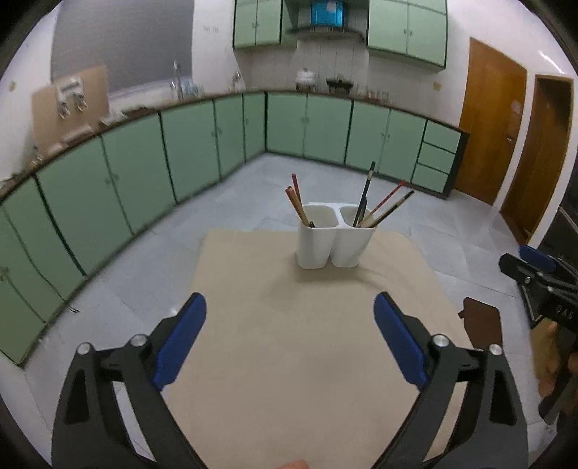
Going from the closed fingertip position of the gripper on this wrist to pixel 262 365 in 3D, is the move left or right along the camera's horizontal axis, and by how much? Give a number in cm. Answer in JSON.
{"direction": "left", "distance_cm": 4.3}

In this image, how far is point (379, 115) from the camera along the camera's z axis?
174.3 cm

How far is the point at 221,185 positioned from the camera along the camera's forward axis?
1839 millimetres

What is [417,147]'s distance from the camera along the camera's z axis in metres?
1.76

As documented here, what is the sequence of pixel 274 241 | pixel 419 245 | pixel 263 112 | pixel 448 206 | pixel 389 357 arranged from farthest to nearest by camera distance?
pixel 263 112 → pixel 448 206 → pixel 419 245 → pixel 274 241 → pixel 389 357

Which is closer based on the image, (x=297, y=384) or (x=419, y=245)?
(x=297, y=384)

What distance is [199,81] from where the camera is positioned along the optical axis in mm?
1729

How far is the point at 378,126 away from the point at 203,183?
1673 millimetres

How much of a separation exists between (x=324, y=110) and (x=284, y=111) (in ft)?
1.45

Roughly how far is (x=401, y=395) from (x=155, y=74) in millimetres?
2354

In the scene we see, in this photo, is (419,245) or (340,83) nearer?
(419,245)

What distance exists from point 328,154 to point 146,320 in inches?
85.03

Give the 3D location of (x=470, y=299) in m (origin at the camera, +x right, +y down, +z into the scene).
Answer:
(0.801, 0.280, 0.719)

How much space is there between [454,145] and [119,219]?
2762 mm

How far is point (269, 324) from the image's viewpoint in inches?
14.46

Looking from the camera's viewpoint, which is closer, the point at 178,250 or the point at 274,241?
the point at 274,241

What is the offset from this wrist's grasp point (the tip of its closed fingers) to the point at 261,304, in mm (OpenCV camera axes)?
(-54, 91, 268)

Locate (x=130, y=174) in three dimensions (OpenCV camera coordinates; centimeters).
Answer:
(-95.8, -37.6, 104.6)

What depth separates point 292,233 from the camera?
56.2 cm

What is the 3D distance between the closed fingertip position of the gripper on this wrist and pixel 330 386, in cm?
25.6

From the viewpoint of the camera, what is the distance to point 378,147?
6.372 ft

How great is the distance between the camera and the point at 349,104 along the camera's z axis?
180.7 cm

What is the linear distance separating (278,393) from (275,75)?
3074 millimetres

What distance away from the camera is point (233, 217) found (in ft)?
4.85

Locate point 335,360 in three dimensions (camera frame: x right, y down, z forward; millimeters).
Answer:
(73, 202, 319)

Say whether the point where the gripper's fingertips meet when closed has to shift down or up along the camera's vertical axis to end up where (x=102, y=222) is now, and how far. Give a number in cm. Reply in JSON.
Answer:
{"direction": "up", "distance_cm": 12.1}

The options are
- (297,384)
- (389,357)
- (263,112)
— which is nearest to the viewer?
(297,384)
